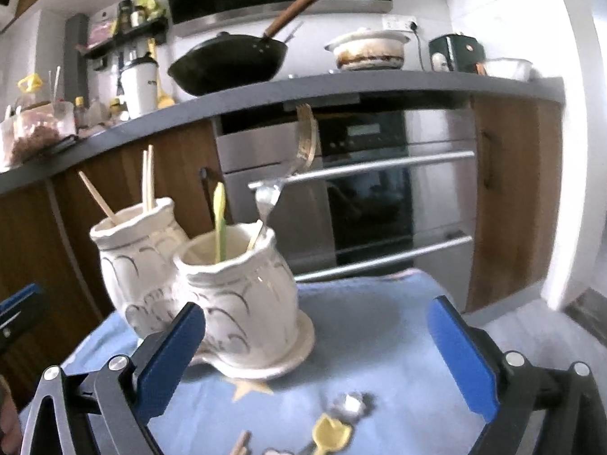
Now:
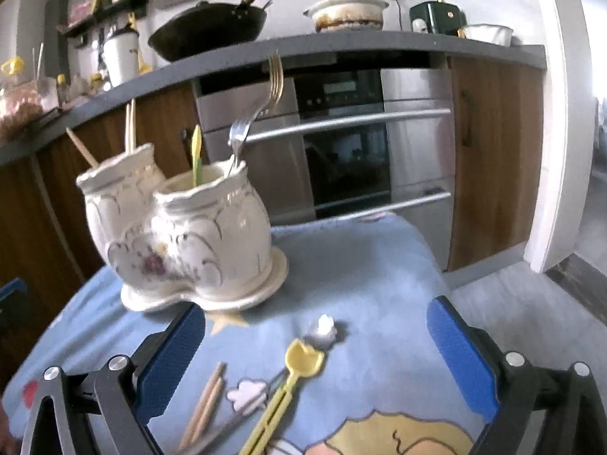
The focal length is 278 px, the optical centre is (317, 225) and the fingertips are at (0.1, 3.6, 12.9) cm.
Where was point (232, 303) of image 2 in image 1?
[257, 372]
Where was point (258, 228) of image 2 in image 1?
[286, 300]
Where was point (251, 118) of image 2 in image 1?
[280, 182]
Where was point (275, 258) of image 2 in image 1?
[302, 325]
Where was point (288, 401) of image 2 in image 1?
out of view
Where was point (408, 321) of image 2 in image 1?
[436, 394]
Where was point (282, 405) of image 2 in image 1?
out of view
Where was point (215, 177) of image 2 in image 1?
[241, 247]
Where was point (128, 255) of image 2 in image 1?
[147, 318]
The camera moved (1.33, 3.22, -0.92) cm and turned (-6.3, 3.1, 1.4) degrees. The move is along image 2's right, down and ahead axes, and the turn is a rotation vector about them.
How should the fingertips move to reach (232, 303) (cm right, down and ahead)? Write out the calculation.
Same point in image 1: (257, 372)
Lens distortion: too large to triangulate
Depth by eye: about 21.1 cm
Right of the camera: about -6.9 cm
Down from the camera: about 6.3 cm
Offset = (right, down, depth) - fingertips = (-6.9, 6.3, 21.1) - (0.1, 3.6, 12.9) = (-7.0, 2.7, 8.2) cm
If I closed now, would that point be between the fingertips? no
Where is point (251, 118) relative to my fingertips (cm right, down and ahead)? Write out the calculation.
Same point in image 1: (280, 182)
Lens distortion: too large to triangulate
Depth by eye: about 20.5 cm
Right of the camera: about -5.2 cm
Down from the camera: about -8.4 cm
Offset = (right, down, depth) - fingertips = (-5.2, -8.4, 20.5) - (0.1, 3.6, 12.9) = (-5.3, -12.0, 7.6) cm
If I closed now, would that point be between the fingertips? no
